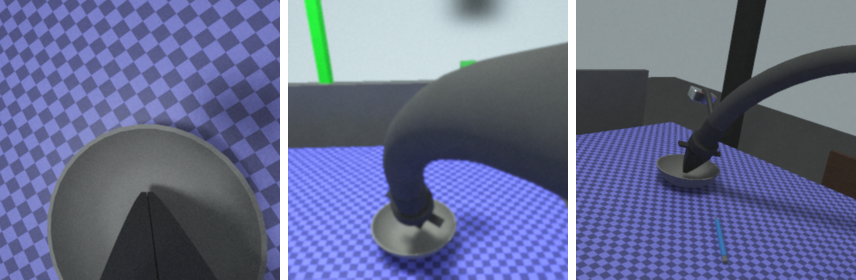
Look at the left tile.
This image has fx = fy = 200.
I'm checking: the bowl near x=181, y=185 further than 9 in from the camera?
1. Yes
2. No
2
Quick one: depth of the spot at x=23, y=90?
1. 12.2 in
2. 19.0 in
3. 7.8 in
3
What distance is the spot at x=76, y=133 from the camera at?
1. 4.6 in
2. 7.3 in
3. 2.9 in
2
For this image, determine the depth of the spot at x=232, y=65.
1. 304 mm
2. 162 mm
2
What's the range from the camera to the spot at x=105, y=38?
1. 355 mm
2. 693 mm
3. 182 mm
3
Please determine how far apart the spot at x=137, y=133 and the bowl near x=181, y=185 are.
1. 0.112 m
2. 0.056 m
2
